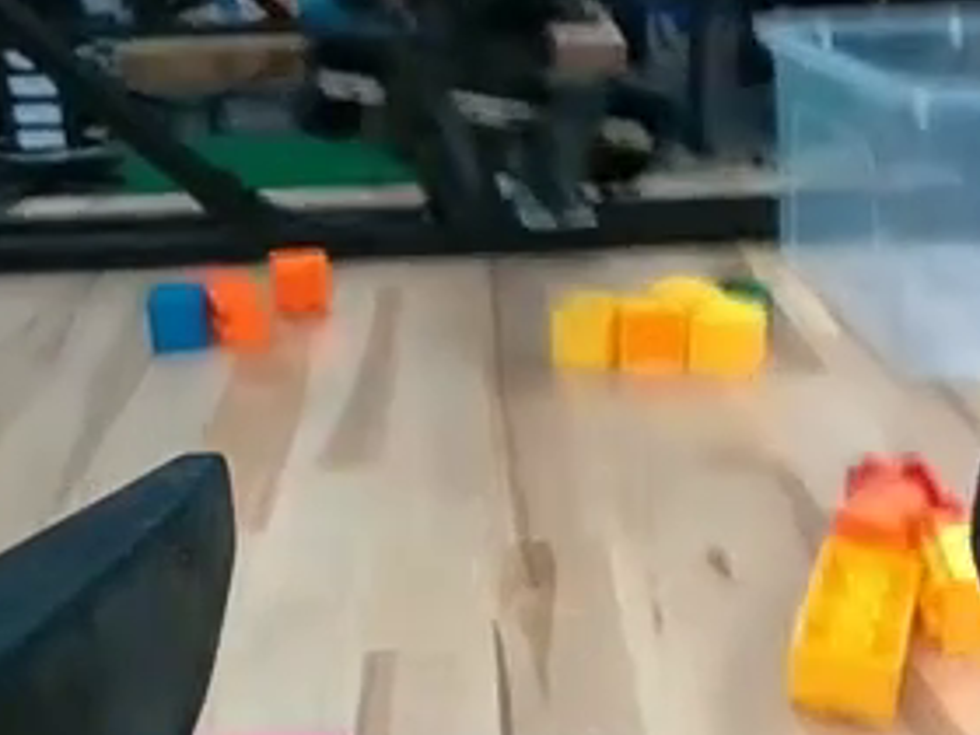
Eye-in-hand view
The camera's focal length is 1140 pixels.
1. After a horizontal flip of this frame, like a selfie preview, where would the yellow block at (852, 624) appear: left or right?
left
2. The yellow block at (852, 624) would vanish from the frame earliest under a pan in which direction, right or left?
left
3. Subtracting the camera distance of the yellow block at (852, 624) from that of the yellow cube at (586, 309), is the result positive or negative?
positive
4. If a sonar at the camera pinged, whose echo would come back last, the yellow block at (852, 624) or the yellow cube at (586, 309)?
the yellow cube
5. With y growing downward, would a filter keeping objects whose y is smaller than the y of the yellow cube at (586, 309) keep the yellow block at (852, 624)?
no
